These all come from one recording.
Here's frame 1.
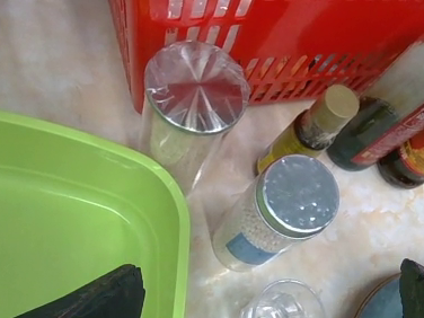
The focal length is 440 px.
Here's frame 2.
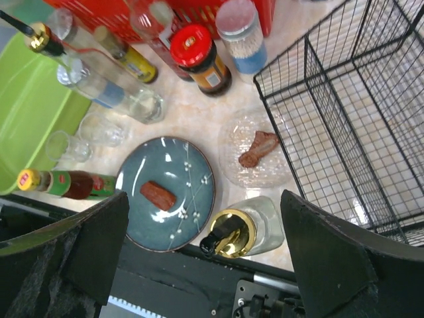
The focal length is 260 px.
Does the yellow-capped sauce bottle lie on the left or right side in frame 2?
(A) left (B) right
(A)
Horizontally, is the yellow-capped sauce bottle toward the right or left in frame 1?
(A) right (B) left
(A)
